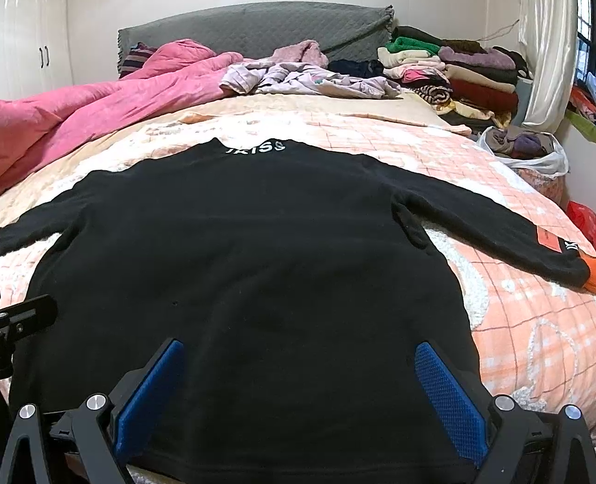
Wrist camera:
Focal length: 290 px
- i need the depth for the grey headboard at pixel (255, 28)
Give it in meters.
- 1.638 meters
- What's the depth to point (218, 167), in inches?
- 14.7 inches
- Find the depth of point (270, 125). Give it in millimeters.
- 587 millimeters
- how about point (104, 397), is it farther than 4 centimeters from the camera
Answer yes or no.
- yes
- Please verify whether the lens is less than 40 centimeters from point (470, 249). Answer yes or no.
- yes
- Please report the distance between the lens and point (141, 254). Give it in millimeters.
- 240 millimeters
